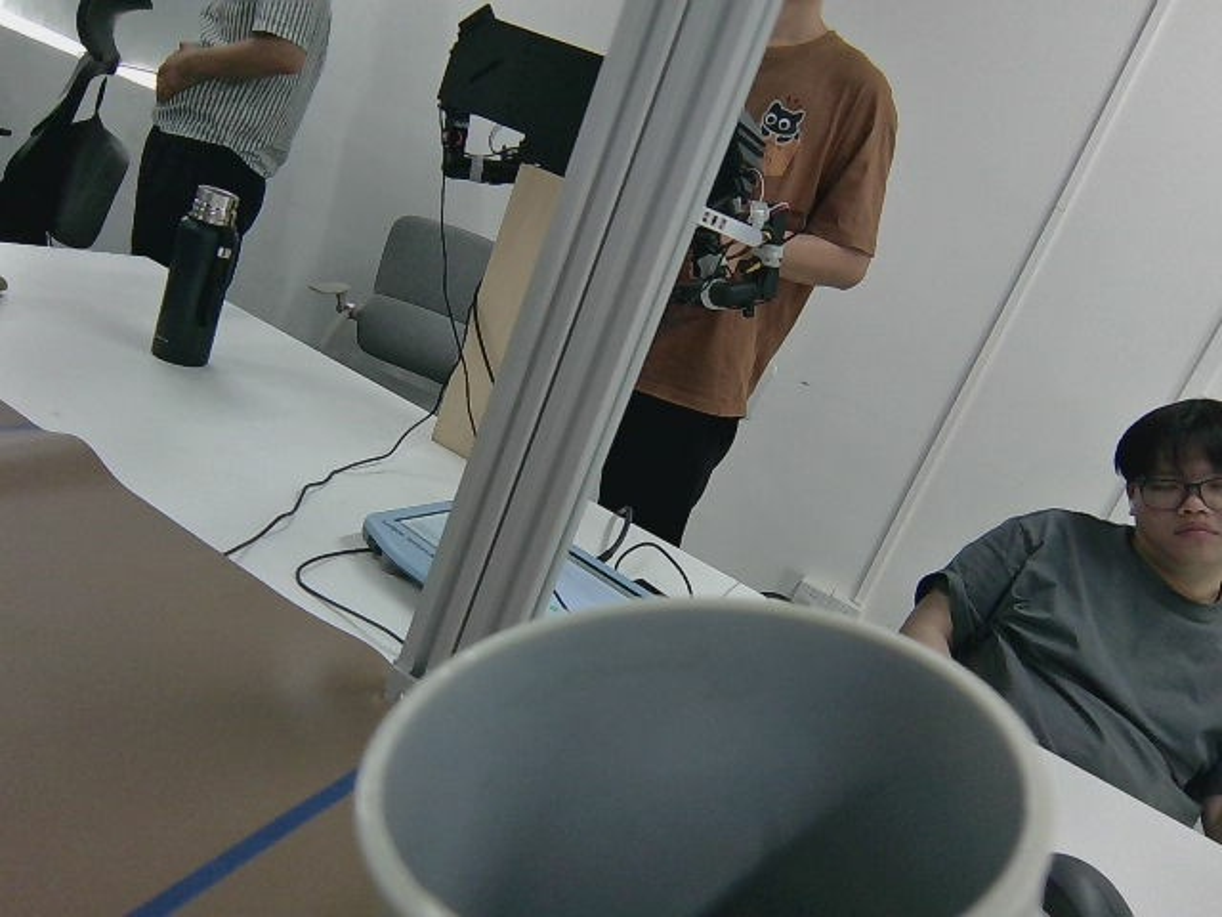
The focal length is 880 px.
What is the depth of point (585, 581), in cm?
92.5
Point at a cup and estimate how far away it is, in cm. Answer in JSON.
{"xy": [652, 755], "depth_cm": 16.7}
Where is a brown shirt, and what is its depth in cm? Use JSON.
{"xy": [821, 104], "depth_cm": 142.5}
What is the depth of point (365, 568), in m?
0.843
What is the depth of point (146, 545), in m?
0.564
